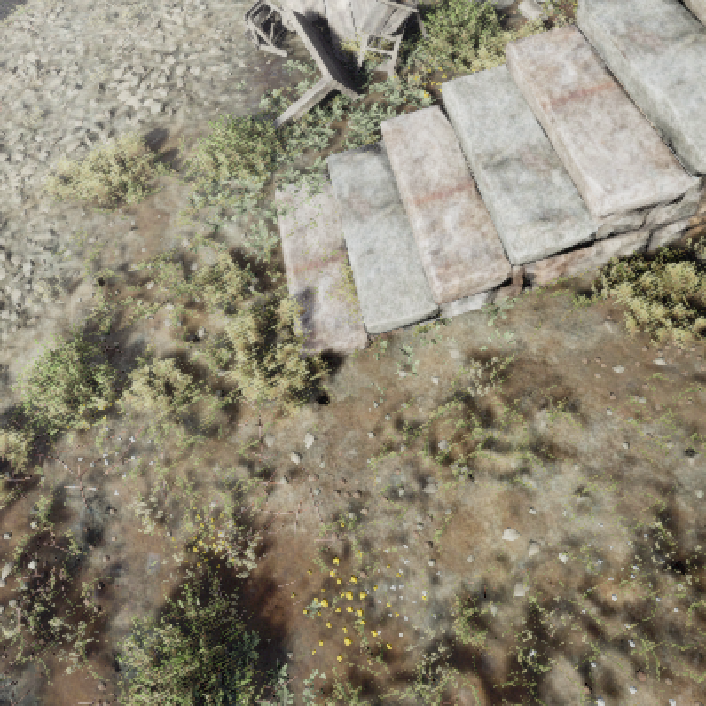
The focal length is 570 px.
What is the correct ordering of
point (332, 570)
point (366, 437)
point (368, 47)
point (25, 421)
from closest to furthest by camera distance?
point (332, 570) → point (366, 437) → point (25, 421) → point (368, 47)

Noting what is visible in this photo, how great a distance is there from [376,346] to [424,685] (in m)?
2.85

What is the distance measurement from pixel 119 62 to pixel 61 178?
263cm

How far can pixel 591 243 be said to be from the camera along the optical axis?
5.02 meters

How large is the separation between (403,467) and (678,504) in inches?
85.8

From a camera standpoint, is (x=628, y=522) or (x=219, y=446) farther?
(x=219, y=446)

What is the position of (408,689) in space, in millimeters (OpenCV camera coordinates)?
(421, 2549, 4759)

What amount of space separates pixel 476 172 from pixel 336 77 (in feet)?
8.88

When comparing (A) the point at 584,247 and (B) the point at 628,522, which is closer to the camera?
(B) the point at 628,522

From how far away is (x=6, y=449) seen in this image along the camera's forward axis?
5926 millimetres

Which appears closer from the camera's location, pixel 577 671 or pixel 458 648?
pixel 577 671

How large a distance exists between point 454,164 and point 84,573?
545cm

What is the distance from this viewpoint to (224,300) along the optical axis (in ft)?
20.9

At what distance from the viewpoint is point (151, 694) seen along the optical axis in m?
4.96

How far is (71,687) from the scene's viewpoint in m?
5.36

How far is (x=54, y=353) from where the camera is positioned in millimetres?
6434

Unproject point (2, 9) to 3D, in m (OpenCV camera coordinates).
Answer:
(-6.97, -6.82, 10.35)

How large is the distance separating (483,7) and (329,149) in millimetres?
2789

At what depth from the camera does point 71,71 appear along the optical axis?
9.02 m

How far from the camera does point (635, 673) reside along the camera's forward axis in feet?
14.1

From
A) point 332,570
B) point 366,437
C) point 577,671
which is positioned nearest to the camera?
point 577,671

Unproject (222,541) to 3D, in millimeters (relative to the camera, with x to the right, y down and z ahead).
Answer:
(-1250, 1749, 5638)

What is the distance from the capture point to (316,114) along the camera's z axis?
283 inches
